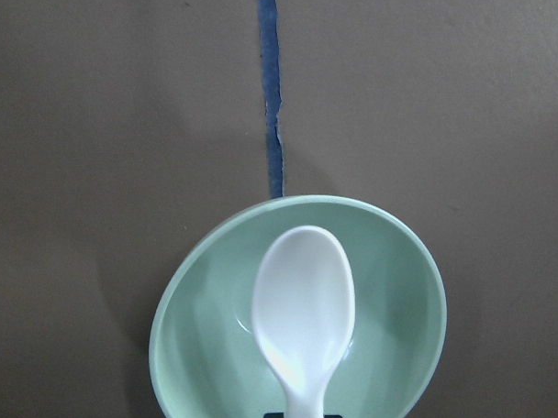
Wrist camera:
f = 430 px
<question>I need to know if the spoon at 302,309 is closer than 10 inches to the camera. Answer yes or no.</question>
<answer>yes</answer>
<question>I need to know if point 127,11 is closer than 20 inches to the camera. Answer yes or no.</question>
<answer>yes</answer>
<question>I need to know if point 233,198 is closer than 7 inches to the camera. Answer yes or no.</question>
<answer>no</answer>
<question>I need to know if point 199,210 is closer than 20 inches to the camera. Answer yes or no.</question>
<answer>yes</answer>
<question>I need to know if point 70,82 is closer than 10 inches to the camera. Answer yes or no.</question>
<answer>yes</answer>
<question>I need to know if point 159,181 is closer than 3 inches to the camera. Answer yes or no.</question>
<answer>no</answer>
